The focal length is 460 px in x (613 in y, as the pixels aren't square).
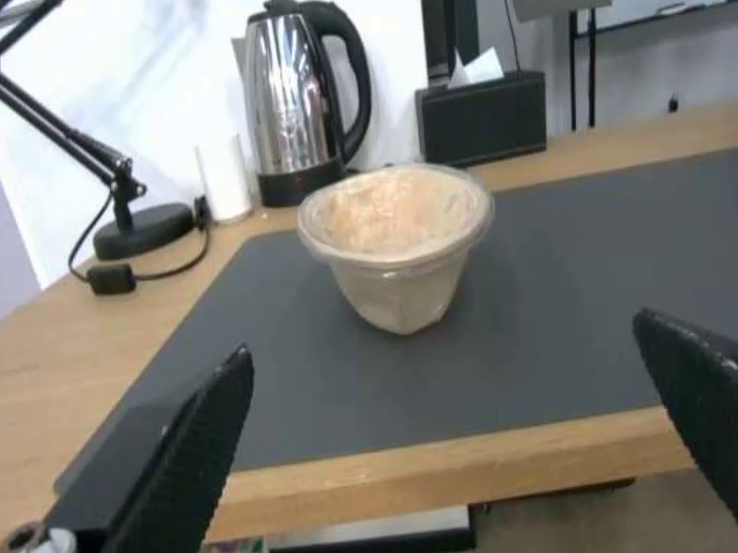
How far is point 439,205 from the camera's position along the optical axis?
0.412 m

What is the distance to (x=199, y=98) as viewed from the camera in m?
0.857

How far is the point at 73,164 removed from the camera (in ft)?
2.878

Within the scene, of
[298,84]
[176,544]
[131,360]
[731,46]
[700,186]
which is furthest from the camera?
[731,46]

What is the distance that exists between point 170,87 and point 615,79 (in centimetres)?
276.2

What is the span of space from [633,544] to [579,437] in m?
1.157

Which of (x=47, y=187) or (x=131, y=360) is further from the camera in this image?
(x=47, y=187)

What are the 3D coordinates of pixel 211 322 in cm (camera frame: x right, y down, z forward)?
(-14.1, 3.2, 42.2)

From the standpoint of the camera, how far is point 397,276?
28.4cm

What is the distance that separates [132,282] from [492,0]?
100.55 inches

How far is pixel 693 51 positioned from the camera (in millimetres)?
2675

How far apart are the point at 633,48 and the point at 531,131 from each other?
8.330 feet

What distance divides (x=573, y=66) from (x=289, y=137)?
235.4cm

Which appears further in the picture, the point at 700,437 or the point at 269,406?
the point at 269,406

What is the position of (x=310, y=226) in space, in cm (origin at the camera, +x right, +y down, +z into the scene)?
(-4.6, -2.9, 37.3)

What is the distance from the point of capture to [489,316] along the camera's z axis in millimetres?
334

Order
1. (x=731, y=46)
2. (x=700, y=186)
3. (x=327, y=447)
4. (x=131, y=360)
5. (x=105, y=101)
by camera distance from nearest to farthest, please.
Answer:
1. (x=327, y=447)
2. (x=131, y=360)
3. (x=700, y=186)
4. (x=105, y=101)
5. (x=731, y=46)

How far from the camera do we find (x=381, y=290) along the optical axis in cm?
30.5

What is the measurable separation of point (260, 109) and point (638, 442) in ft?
2.096

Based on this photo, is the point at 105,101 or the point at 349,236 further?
the point at 105,101

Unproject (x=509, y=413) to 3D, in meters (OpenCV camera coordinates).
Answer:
(0.075, 0.056, 0.240)

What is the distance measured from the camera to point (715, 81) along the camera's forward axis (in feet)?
8.889

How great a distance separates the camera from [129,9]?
0.820 m
